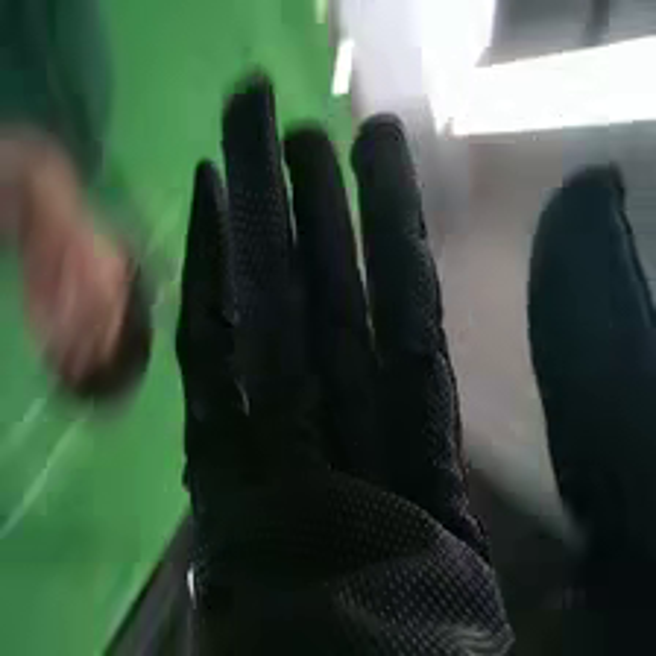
- Work out how far point 218,45 is from point 68,455. (in metres)
- 0.842 m
- How far away does point 218,45 sit from the point where this was shot? (in metres)
- 1.045 m
- At what distance from the camera does point 68,455 appear? (in metres)
- 0.987 m
- Work out how far point 144,519 is from the camera's viewpoint. (in metres)
- 1.133 m
- Quick one: depth of point 30,455? (in metres)
- 0.939 m
- Work out how far point 1,417 is from the camera's viewpoint. (in metres)
- 0.895 m
- 1.7 m: is point 51,519 farther than that from the camera? True or false?
- false
